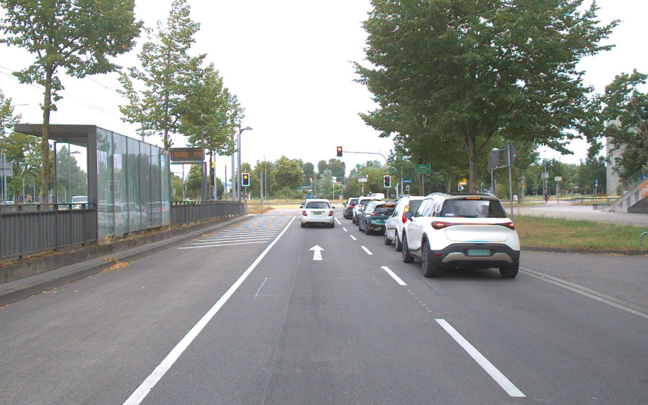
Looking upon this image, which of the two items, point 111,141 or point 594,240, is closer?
point 111,141

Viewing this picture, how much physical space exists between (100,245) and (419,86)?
13.4m

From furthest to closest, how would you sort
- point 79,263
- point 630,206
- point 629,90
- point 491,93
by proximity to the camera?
point 629,90, point 630,206, point 491,93, point 79,263

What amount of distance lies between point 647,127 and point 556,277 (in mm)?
72419

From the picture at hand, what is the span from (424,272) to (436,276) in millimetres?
649

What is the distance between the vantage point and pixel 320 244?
19920 mm

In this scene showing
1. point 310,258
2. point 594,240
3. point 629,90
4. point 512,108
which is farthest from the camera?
point 629,90

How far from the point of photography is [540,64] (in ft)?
77.8

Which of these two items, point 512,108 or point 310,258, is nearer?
point 310,258

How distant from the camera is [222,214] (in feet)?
110

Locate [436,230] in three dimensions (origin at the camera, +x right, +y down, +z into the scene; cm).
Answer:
(218, 52, 1141)

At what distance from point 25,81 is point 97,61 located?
5.82 ft

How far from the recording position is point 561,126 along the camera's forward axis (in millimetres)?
23738

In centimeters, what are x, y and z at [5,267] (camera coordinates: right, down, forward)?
(-511, 100, 954)

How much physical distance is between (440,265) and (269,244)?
30.0 ft

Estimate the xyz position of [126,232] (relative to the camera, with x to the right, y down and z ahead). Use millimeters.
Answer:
(-5425, 792, 16297)

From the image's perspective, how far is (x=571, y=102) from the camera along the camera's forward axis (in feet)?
74.6

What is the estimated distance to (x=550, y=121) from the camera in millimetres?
22132

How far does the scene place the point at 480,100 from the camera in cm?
2142

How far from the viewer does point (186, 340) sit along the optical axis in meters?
6.40

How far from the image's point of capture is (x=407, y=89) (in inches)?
965

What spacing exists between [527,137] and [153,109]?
14.2 meters

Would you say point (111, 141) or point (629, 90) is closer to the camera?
point (111, 141)
